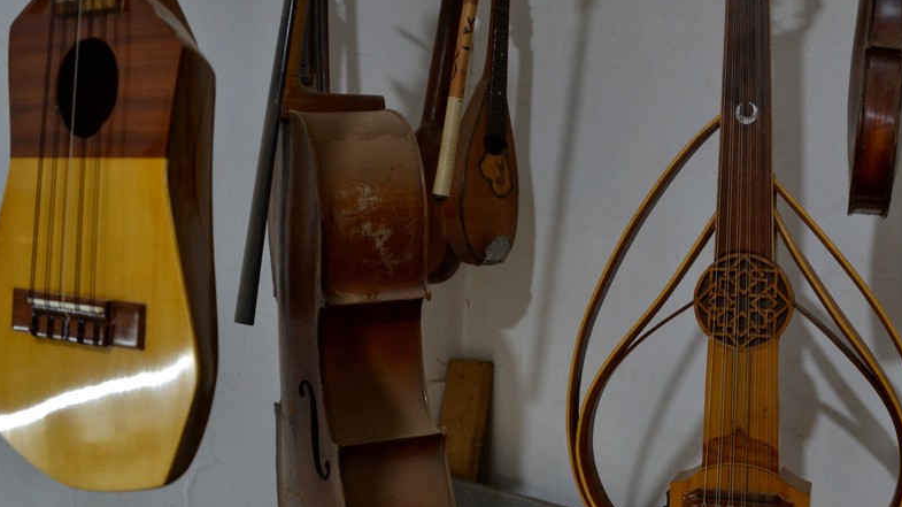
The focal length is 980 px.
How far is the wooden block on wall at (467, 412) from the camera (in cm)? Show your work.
Endpoints: (470, 358), (457, 479)
True span ≈ 26.8 cm
Span in pixels = √((470 - 457)² + (479 - 358)²) = 122 px
Depth = focal length × true span / span in pixels = 980 × 26.8 / 122 = 215.3 cm
